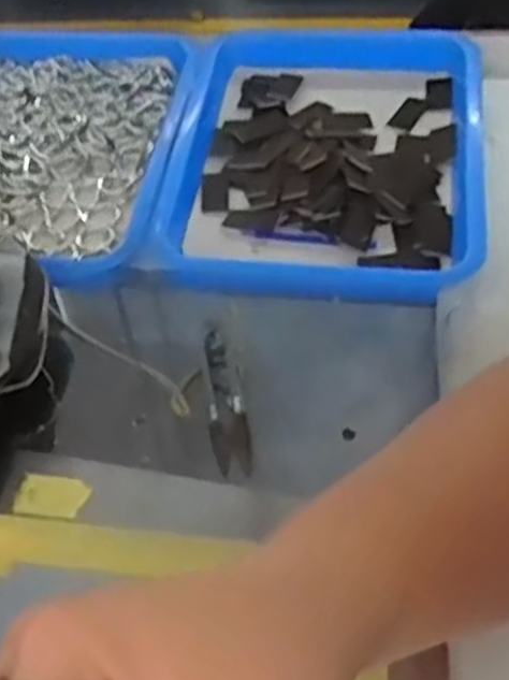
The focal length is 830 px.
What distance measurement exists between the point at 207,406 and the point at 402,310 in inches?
5.47

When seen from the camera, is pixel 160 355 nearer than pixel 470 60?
Yes

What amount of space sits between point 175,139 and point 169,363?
205mm

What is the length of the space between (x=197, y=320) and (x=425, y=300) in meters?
0.145

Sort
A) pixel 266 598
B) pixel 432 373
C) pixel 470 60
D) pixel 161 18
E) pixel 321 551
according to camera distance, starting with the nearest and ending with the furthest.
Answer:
pixel 266 598
pixel 321 551
pixel 432 373
pixel 470 60
pixel 161 18

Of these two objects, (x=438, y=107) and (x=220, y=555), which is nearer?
(x=220, y=555)

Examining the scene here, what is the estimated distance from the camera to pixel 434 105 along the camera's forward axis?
67.3 centimetres

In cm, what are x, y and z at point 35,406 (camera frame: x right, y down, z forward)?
(-14.0, 4.3, 52.3)

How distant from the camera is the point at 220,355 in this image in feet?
1.636

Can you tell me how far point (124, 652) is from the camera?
194 mm

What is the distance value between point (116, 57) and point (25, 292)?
1.035ft

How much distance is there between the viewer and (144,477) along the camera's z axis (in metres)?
0.457

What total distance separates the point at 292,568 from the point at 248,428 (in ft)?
0.762

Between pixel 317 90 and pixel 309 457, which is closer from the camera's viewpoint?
pixel 309 457

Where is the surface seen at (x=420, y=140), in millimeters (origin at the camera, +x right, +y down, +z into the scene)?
(126, -151, 648)

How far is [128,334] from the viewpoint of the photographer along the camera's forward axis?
53.0cm

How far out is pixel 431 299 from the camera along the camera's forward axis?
0.531 m

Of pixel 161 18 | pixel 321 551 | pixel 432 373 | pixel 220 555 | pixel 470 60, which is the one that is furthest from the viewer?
pixel 161 18

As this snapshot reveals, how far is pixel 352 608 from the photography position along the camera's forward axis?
25.1 centimetres

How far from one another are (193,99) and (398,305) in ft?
0.847

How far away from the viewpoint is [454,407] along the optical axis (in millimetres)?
362

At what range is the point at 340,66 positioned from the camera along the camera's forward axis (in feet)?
2.360

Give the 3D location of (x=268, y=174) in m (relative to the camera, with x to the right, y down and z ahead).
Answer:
(0.010, -0.122, 0.624)
